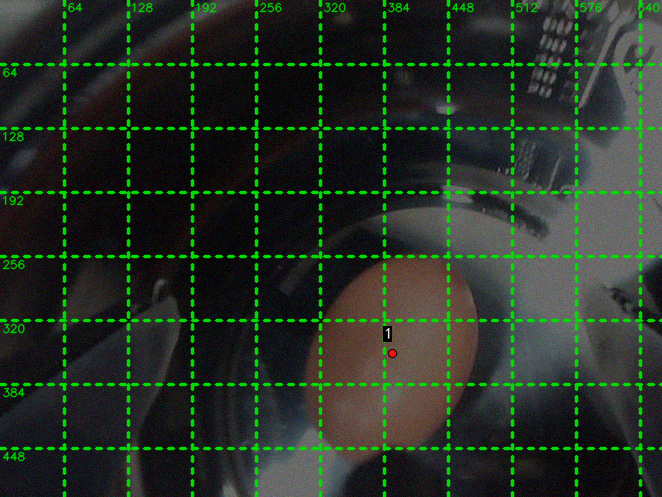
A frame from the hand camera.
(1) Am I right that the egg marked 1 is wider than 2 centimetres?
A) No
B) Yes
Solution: B
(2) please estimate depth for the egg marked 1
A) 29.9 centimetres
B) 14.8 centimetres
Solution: B
